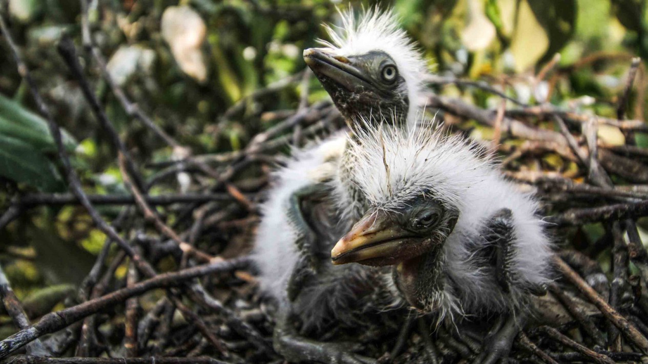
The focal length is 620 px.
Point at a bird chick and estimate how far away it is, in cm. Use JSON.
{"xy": [445, 229], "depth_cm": 26.4}
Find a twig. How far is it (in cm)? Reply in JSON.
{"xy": [122, 198], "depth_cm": 36.8}
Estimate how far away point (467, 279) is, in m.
0.29
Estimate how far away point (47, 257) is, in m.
0.36
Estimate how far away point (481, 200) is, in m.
0.28
